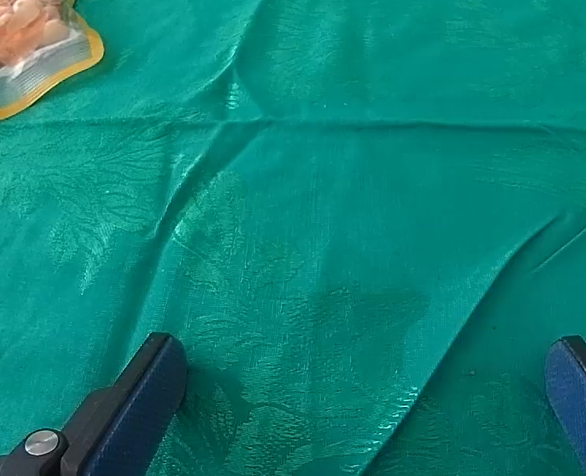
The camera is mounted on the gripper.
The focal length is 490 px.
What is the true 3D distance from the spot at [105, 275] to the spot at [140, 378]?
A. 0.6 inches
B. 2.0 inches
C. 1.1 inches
B.
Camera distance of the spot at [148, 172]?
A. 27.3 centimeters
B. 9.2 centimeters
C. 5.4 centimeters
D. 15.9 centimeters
D.
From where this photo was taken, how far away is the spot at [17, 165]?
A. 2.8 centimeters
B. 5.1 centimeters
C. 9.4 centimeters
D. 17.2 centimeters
D.
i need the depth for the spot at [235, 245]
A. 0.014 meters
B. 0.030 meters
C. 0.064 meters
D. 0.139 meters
D.
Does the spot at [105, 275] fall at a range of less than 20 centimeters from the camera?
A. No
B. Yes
B.
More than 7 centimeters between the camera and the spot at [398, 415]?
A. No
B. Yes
B.
